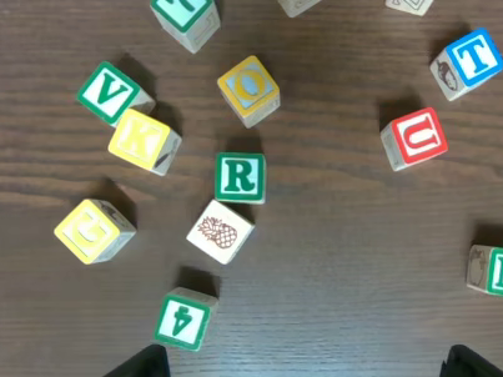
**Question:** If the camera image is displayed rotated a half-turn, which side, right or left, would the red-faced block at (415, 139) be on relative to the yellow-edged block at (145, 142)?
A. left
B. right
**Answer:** A. left

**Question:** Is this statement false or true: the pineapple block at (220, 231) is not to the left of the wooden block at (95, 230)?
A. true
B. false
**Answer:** A. true

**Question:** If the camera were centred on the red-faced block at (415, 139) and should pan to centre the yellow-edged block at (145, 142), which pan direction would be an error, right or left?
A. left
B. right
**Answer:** B. right

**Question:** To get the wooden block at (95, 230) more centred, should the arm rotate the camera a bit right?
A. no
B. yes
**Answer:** A. no

